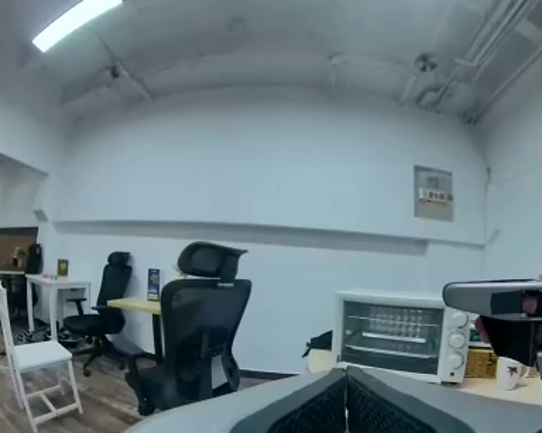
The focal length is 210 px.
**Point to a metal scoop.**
Not found

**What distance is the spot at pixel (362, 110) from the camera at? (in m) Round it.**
2.1 m

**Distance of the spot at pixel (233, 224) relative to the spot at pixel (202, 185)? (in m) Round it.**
0.5 m

